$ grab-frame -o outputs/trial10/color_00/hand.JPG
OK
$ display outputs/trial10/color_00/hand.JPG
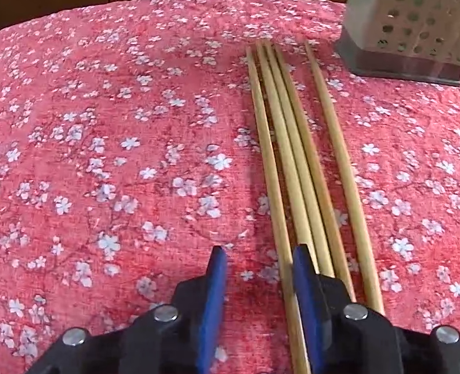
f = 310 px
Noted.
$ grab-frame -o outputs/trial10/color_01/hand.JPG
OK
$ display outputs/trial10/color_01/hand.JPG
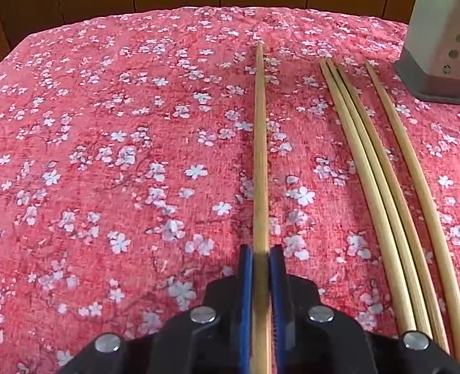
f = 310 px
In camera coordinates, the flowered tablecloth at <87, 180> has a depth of 16 centimeters.
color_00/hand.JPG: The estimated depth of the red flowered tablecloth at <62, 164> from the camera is 16 centimeters.
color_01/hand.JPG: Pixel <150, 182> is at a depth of 16 centimeters.
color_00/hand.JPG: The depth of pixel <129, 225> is 14 centimeters.
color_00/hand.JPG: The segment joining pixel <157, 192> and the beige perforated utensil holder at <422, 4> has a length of 22 centimeters.
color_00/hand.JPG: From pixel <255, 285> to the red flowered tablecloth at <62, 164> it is 13 centimeters.
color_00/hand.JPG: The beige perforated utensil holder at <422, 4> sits 16 centimeters from the camera.
